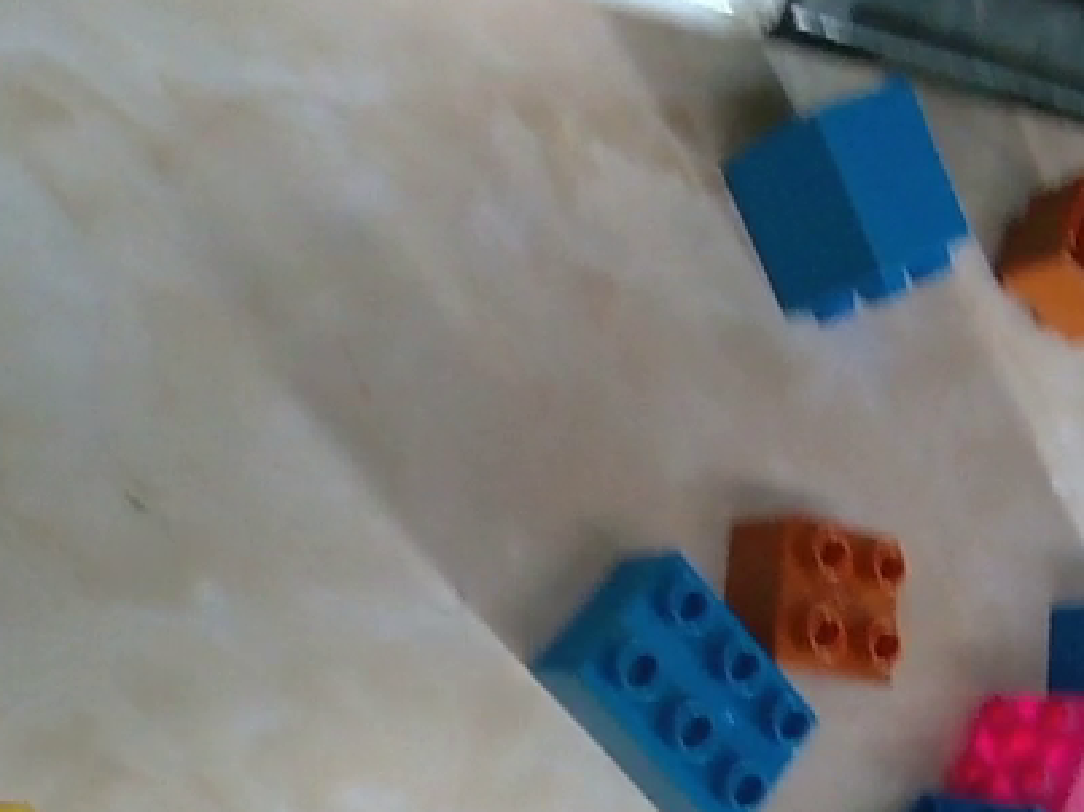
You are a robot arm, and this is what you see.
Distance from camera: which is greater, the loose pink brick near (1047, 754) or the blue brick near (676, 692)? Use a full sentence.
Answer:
Of the loose pink brick near (1047, 754) and the blue brick near (676, 692), the more distant from the viewpoint is the loose pink brick.
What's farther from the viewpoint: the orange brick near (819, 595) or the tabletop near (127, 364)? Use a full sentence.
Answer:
Comparing the tabletop and the orange brick near (819, 595), the more distant object is the orange brick.
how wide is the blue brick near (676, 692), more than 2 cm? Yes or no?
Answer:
Yes.
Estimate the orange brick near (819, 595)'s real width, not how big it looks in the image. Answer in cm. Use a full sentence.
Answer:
A gripper closing on the orange brick near (819, 595) needs an opening of about 3.6 cm.
